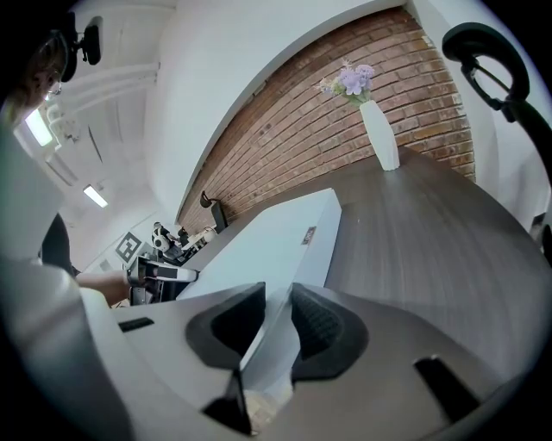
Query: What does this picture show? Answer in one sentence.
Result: A fisheye view from a gripper shows its dark jaws at a large pale box-like object on a dark wood-grain table, with a vase of flowers and a brick wall behind.
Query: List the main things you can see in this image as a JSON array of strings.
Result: ["gripper jaws", "pale box-like object", "dark wood-grain table", "white vase", "purple flowers", "brick wall", "ceiling lights", "part of a person"]
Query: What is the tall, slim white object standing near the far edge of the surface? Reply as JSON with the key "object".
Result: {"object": "vase"}
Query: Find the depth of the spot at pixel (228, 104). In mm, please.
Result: approximately 636 millimeters
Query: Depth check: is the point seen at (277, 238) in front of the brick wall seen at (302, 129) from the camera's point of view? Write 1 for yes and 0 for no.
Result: 1
